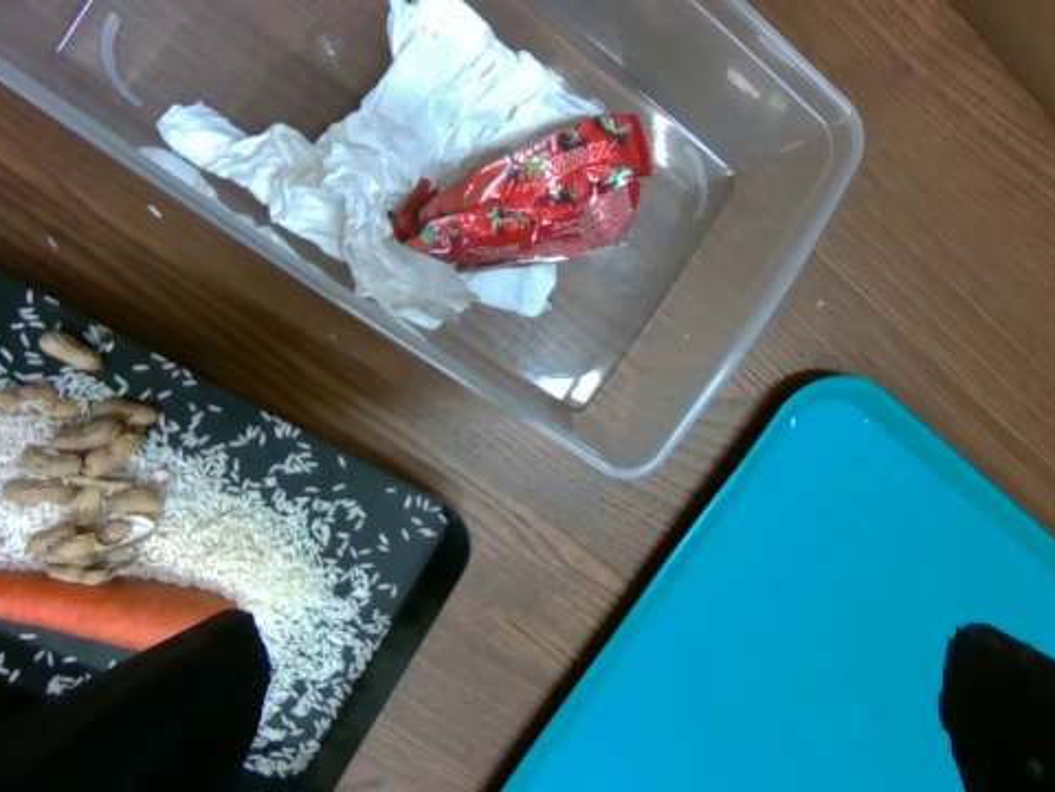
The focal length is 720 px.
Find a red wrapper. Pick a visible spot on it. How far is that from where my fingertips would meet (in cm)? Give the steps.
Where the fingertips would meet: pixel (601, 651), depth ~ 9.5 cm
Red wrapper: pixel (528, 196), depth ~ 30.5 cm
Forward = object depth - fingertip depth = 30.5 - 9.5 = 21.0 cm
Right of the fingertips ~ -3.3 cm
Down from the fingertips ~ -12.0 cm
Total distance = sqrt(forward**2 + right**2 + down**2) = sqrt(21.0**2 + (-3.3)**2 + (-12.0)**2) = 24.4 cm
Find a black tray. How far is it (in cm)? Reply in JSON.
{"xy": [383, 546], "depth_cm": 36.2}
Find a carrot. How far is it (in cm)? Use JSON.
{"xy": [34, 606], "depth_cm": 31.3}
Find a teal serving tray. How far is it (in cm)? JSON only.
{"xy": [867, 595], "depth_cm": 43.8}
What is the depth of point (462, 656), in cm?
38.3
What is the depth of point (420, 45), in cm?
31.4
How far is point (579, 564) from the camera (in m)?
0.393
